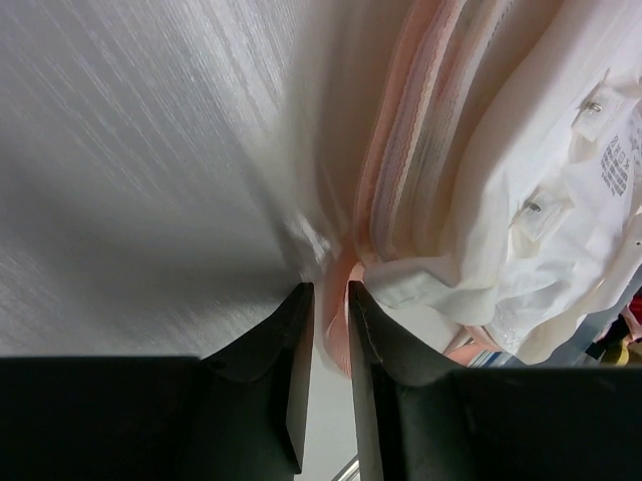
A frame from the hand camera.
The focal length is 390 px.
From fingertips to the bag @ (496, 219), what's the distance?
6.8 centimeters

